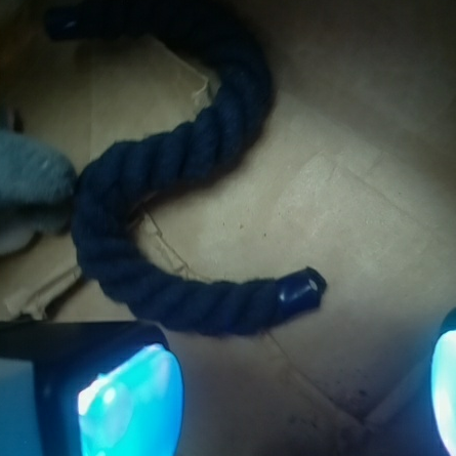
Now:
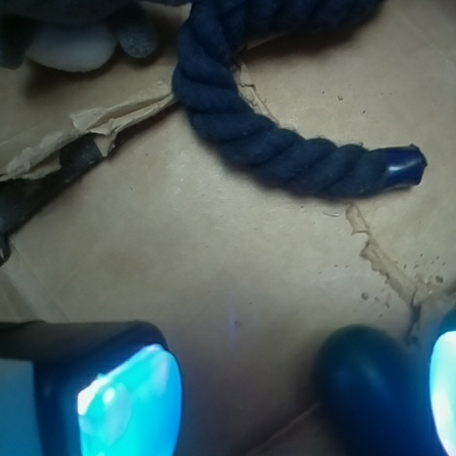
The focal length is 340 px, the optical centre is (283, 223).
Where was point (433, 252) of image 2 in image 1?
[353, 366]
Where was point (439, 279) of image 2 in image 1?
[362, 393]
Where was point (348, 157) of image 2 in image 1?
[239, 301]
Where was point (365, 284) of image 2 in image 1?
[290, 407]
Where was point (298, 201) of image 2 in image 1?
[215, 338]
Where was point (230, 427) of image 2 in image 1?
out of view
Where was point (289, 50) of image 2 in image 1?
[186, 189]
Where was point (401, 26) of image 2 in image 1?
[286, 139]
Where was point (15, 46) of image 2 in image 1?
out of view
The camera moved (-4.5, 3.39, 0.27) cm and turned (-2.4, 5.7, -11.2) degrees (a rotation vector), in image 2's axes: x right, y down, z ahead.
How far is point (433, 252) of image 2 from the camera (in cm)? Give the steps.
Same point in image 1: (353, 366)
Lens distortion: small
Without the rotation = (353, 366) rotated by (2.4, -5.7, 11.2) degrees = (291, 355)
Disparity in x = 291 - 433 = -142 px
Pixels from centre = 291 - 283 = 8 px
Depth = (focal length * move right - pixels from centre * move ahead) / disparity = (340 * (-4.5) - 8 * 0.27) / (-142) = (-1530 - 2.16) / (-142) = -1532.16 / (-142) = 10.8 cm
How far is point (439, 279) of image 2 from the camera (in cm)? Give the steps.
Same point in image 1: (362, 393)
Lens distortion: small
Without the rotation = (362, 393) rotated by (2.4, -5.7, 11.2) degrees = (294, 382)
Disparity in x = 294 - 439 = -145 px
Pixels from centre = 294 - 283 = 11 px
Depth = (focal length * move right - pixels from centre * move ahead) / disparity = (340 * (-4.5) - 11 * 0.27) / (-145) = (-1530 - 2.97) / (-145) = -1532.97 / (-145) = 10.6 cm
